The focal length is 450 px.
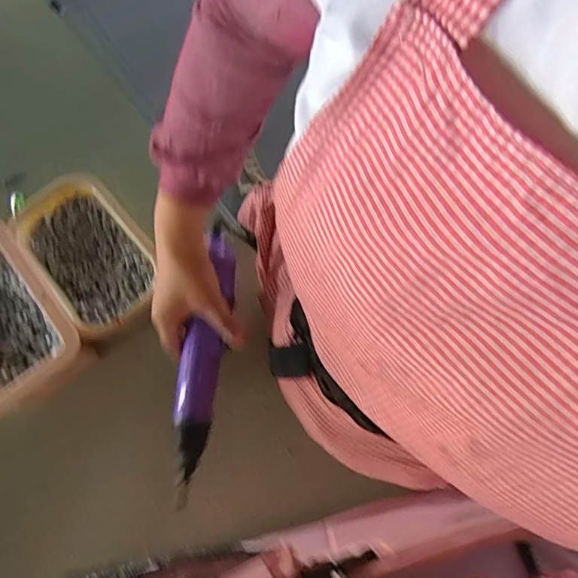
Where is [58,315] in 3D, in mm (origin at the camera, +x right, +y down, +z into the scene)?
(-254, 29, 501)

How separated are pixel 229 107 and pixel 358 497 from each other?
0.44 metres

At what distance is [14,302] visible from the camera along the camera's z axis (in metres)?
0.53

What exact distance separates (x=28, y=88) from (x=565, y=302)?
4.477 ft

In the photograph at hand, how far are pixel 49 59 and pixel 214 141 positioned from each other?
104.3 cm

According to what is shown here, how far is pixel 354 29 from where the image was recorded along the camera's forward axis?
0.19 m

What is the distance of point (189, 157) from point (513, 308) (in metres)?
0.30

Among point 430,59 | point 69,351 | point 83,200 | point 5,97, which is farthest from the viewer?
point 5,97

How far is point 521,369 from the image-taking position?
0.18 metres

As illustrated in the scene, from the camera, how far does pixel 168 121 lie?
385 mm

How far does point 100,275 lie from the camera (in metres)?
0.57

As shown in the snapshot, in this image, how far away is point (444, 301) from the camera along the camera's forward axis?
0.621ft

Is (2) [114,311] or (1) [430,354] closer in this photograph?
(1) [430,354]

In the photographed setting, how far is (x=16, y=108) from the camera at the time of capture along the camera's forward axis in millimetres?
1196

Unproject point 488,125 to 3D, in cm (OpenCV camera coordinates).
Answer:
(6.9, -5.7, 15.8)

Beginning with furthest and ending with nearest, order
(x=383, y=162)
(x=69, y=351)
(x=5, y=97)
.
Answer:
1. (x=5, y=97)
2. (x=69, y=351)
3. (x=383, y=162)

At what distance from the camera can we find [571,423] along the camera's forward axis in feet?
0.57

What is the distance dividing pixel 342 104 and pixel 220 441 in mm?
430

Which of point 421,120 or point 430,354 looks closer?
point 421,120

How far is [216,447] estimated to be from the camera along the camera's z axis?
1.733 feet

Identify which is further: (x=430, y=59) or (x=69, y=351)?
(x=69, y=351)

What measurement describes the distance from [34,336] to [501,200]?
1.695 feet

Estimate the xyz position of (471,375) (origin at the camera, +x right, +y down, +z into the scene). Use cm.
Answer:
(7.8, 3.7, 19.4)
